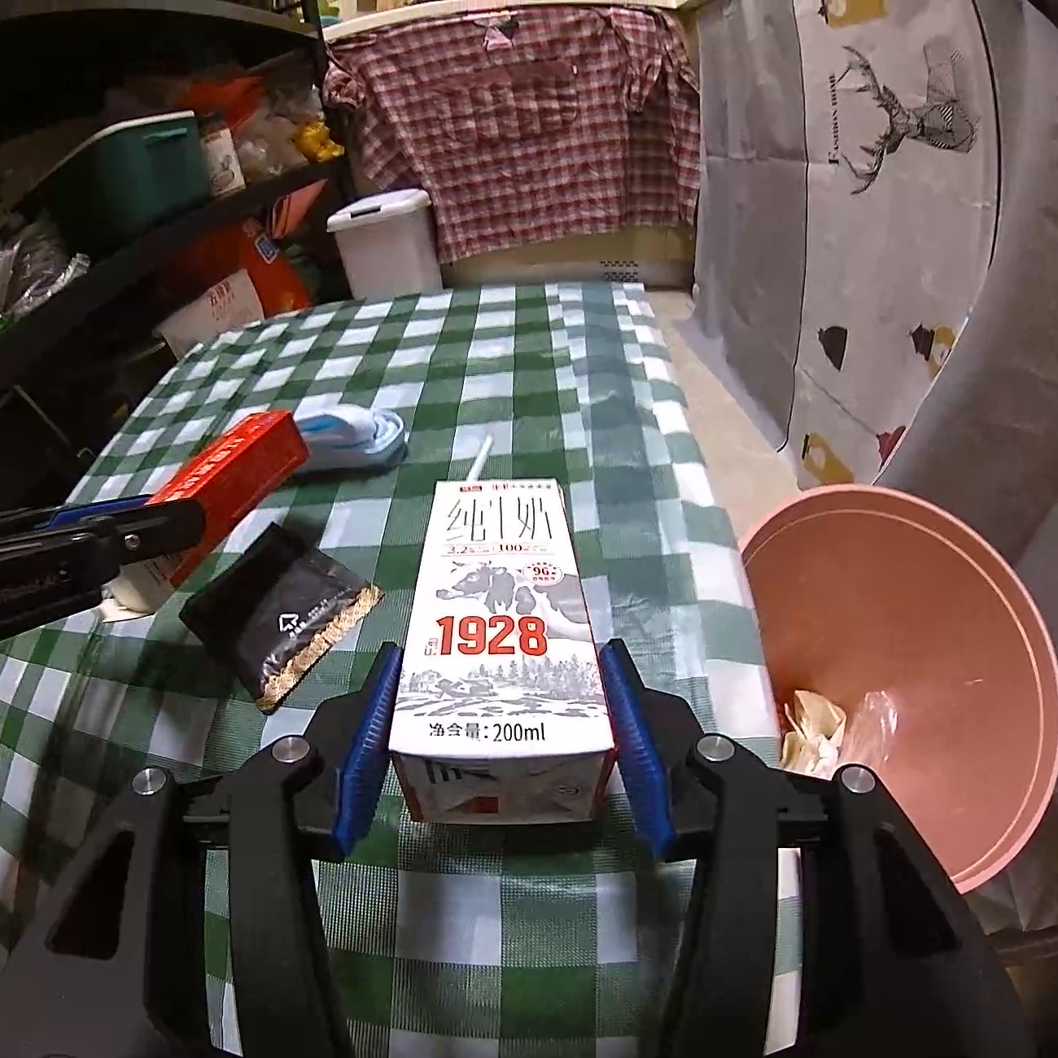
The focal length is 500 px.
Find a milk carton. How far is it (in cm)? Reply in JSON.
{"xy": [500, 732], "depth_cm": 9.3}
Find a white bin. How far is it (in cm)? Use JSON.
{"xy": [382, 233], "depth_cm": 84.8}
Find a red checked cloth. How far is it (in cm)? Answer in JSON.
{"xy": [535, 123], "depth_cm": 83.3}
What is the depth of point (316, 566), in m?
0.224
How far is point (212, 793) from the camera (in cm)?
6.5
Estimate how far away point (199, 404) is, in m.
0.364
